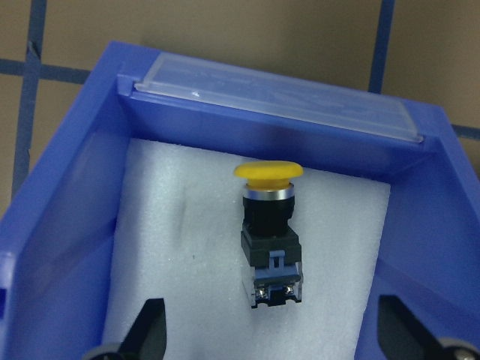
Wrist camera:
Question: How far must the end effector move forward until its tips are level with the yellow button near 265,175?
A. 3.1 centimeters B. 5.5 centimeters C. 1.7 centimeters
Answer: A. 3.1 centimeters

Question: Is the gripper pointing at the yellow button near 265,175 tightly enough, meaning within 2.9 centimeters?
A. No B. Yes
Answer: A. No

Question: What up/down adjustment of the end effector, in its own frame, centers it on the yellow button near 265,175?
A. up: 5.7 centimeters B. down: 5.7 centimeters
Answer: A. up: 5.7 centimeters

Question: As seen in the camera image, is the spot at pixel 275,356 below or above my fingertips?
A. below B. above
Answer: A. below

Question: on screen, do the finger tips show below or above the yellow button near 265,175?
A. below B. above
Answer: A. below

